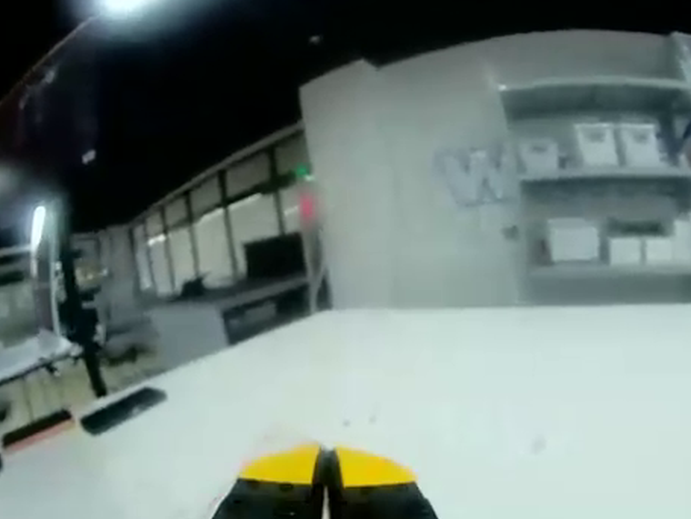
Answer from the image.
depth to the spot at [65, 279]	0.505 meters.
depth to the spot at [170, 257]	4.738 meters.
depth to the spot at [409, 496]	0.069 meters.
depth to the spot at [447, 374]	0.473 meters.
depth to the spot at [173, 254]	4.699 meters.
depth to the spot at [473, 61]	2.157 meters.
